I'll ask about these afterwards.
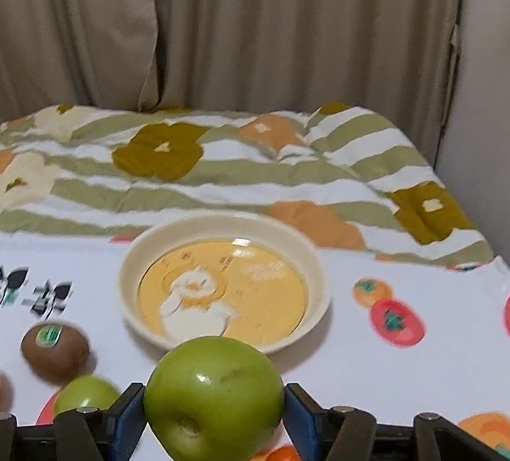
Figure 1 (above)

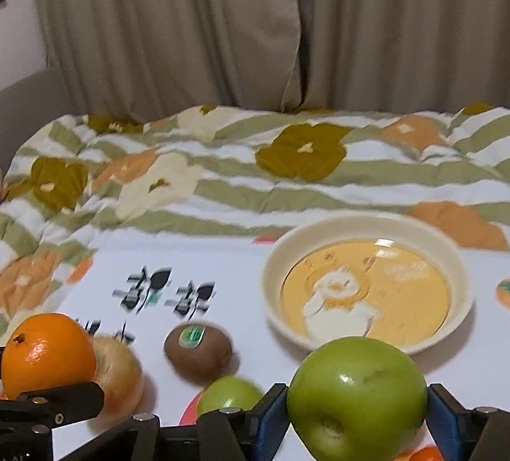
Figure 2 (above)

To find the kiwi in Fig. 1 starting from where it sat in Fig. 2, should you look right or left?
left
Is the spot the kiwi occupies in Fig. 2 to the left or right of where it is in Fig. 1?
right
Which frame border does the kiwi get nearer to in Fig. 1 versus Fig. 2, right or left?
left
